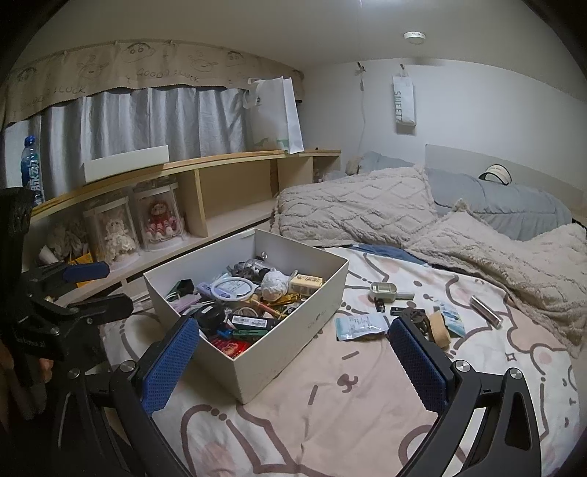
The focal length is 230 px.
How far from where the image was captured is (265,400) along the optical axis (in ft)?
0.88

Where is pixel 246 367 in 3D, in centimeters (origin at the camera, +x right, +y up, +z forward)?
(-5.7, -13.2, 23.4)

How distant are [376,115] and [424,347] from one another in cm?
143.4

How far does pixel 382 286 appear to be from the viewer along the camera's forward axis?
0.49 meters

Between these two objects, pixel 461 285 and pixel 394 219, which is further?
pixel 394 219

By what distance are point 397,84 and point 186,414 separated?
149.2 centimetres

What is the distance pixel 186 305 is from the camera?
34.7cm

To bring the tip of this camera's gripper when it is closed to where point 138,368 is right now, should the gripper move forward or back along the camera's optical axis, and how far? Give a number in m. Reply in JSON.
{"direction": "back", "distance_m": 0.067}

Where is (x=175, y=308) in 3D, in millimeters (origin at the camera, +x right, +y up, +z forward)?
(-201, -93, 336)

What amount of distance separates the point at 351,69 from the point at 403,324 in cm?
158.0

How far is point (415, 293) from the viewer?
18.95 inches

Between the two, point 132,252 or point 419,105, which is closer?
point 132,252

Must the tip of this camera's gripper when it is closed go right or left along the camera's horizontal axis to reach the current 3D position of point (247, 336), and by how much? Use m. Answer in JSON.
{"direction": "left", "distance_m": 0.067}

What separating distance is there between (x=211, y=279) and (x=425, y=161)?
1.25m

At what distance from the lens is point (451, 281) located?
480mm

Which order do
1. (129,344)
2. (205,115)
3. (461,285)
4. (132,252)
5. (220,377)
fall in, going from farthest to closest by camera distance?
(205,115), (132,252), (461,285), (129,344), (220,377)

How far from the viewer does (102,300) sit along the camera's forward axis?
0.11 metres

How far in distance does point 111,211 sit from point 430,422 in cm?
90.8

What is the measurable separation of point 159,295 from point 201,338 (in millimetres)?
117

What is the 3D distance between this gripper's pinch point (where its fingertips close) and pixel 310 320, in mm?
237

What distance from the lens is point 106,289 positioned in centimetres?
49.6

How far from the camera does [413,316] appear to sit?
35.8cm

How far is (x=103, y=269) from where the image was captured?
183 millimetres

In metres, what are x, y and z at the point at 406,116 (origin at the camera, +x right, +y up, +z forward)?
(0.596, 0.734, 0.953)

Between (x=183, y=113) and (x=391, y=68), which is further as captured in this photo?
(x=391, y=68)

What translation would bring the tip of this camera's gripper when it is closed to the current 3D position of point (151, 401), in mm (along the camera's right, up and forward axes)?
(-53, -17, -73)

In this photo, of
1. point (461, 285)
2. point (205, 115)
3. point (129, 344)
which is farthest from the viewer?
point (205, 115)
